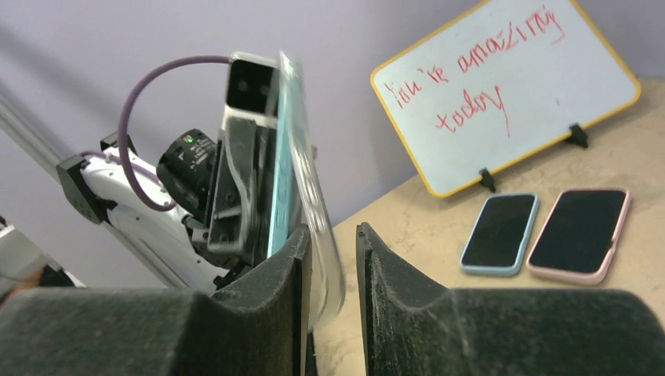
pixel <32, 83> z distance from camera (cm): 63.8
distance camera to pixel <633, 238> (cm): 36.6
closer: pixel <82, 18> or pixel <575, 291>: pixel <575, 291>
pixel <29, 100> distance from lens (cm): 64.8
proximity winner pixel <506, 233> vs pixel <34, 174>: pixel <506, 233>
